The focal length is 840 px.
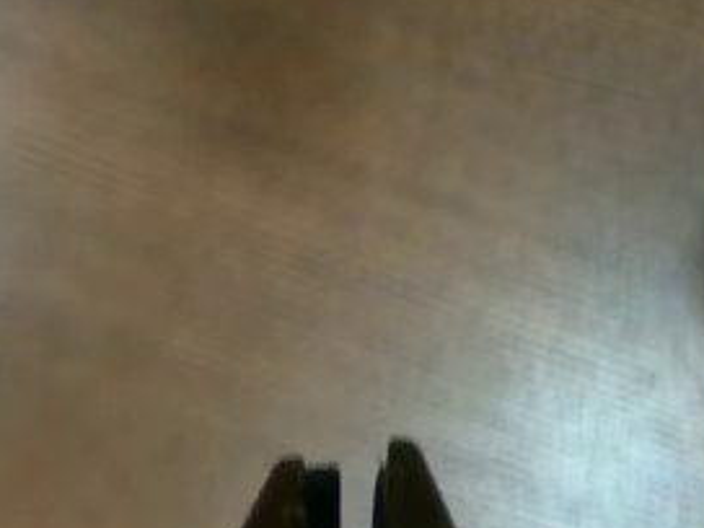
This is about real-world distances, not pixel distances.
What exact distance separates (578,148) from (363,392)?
0.050m

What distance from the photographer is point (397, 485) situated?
8.3 centimetres

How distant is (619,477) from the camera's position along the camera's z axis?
0.138 m

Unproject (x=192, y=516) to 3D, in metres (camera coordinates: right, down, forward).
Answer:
(-0.028, 0.043, 0.148)

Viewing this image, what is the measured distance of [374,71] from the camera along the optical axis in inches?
4.11

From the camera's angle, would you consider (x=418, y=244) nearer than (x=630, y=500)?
Yes

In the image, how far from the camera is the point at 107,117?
11.0 centimetres

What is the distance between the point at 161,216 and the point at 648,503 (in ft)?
0.297

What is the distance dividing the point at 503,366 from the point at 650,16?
0.054m

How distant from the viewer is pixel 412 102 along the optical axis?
0.349ft

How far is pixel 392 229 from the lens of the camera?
0.116m

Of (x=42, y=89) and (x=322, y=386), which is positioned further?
(x=322, y=386)

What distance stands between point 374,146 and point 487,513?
0.069 metres

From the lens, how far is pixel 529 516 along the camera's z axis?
0.144m

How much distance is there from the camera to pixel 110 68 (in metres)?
0.106

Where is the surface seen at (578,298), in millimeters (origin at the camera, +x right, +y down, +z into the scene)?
(32, 5, 121)

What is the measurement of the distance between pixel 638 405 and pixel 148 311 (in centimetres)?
7.5

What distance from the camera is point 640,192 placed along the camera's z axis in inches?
4.39

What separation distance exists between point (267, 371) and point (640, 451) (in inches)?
2.34

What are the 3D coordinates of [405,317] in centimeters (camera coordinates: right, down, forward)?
(0.8, 0.8, 12.4)
